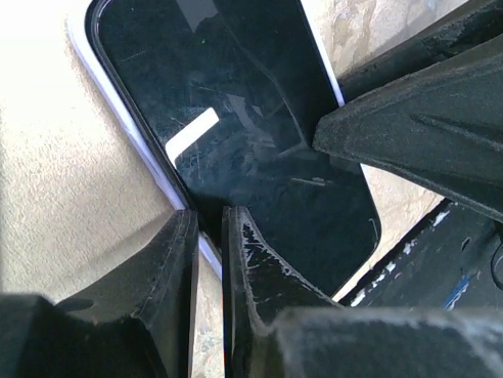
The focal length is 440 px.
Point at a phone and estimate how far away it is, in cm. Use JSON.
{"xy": [210, 71], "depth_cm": 13.7}
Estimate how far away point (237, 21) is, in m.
0.138
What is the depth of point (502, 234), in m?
0.287
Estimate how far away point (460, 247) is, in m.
0.269
